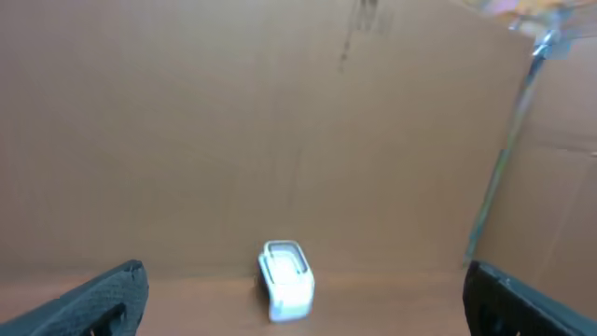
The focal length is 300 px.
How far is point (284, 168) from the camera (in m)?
0.695
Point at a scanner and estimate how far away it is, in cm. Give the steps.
Location: (286, 278)
Edge pixels: (264, 284), (313, 273)
Size in the image = √((313 − 264)² + (284 − 273)²) = 50 px
Real size ≈ 10.5 cm
Distance from the camera = focal length × real size ÷ size in the image = 300 × 10.5 ÷ 50 = 63.0 cm
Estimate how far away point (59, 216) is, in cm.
55.4
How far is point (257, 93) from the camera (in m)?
0.628
